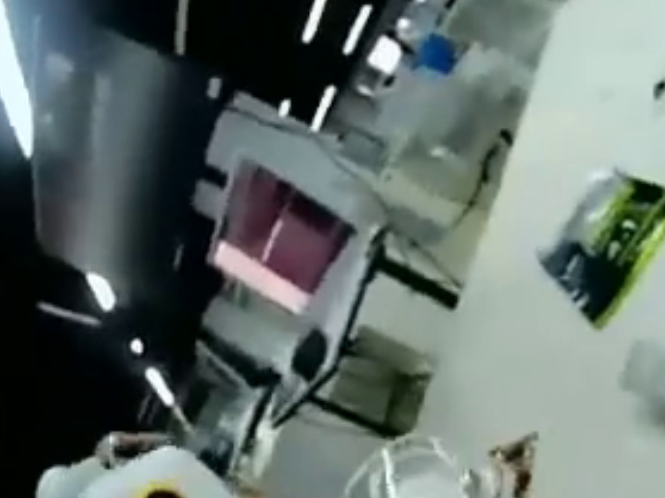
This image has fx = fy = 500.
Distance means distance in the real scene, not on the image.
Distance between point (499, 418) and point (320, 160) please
~4.49 m
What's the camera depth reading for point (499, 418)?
~0.38 m
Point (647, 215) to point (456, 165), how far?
~2.39 m
